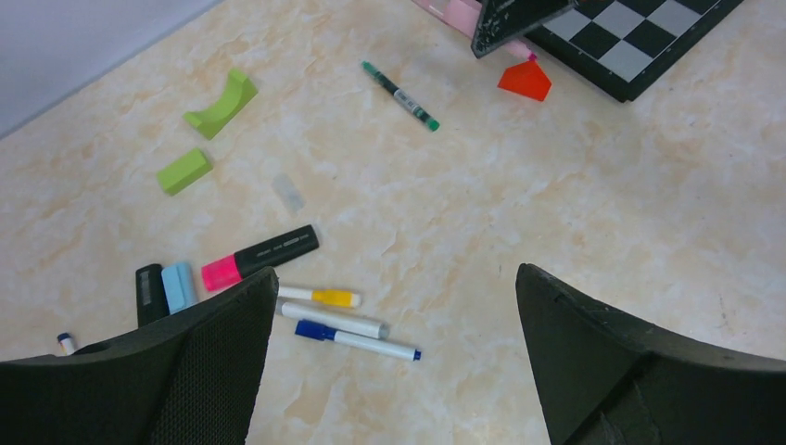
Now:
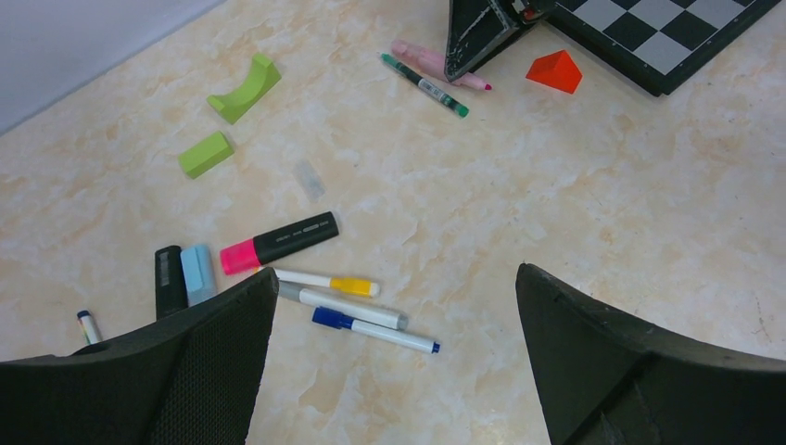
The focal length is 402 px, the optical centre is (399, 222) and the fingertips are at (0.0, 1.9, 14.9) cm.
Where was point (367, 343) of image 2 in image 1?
[350, 354]
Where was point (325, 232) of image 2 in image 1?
[306, 245]
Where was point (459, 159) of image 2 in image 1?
[435, 169]
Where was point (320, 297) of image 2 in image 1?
[302, 309]
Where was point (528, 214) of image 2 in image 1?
[503, 221]
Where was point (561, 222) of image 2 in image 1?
[535, 228]
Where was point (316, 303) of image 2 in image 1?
[299, 316]
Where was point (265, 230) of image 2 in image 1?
[246, 245]
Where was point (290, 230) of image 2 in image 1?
[271, 244]
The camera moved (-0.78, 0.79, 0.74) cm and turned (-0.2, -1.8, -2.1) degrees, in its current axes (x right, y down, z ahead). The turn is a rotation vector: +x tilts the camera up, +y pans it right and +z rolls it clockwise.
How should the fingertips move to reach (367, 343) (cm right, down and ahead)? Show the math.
Match in image 1: (350, 354)
Lens distortion: small
With the camera's turn undone = (350, 354) rotated by (0.2, 1.8, 2.1) degrees = (358, 350)
Disparity in x = 358 − 367 = -9 px, too small to triangulate
Depth by eye ≈ 32.2 cm
Right of the camera = (x − centre x) × depth / focal length = (367 − 399) × 32.2 / 402 = -2.6 cm
Down from the camera = (y − centre y) × depth / focal length = (343 − 222) × 32.2 / 402 = 9.7 cm
From the fingertips = (right, down, depth) − fingertips = (-2.6, 9.7, 32.2) − (0.0, 1.9, 14.9) = (-2.6, 7.8, 17.3) cm
Would closing now pinch that exact spot? no
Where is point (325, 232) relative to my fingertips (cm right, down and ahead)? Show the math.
Match in image 1: (306, 245)
Lens distortion: small
With the camera's turn undone = (306, 245) rotated by (0.2, 1.8, 2.1) degrees = (318, 240)
Disparity in y = 240 − 232 = 8 px, too small to triangulate
Depth by eye ≈ 35.1 cm
Right of the camera = (x − centre x) × depth / focal length = (325 − 399) × 35.1 / 402 = -6.5 cm
Down from the camera = (y − centre y) × depth / focal length = (232 − 222) × 35.1 / 402 = 0.9 cm
From the fingertips = (right, down, depth) − fingertips = (-6.5, 0.9, 35.1) − (0.0, 1.9, 14.9) = (-6.5, -1.0, 20.2) cm
Would closing now pinch that exact spot? no
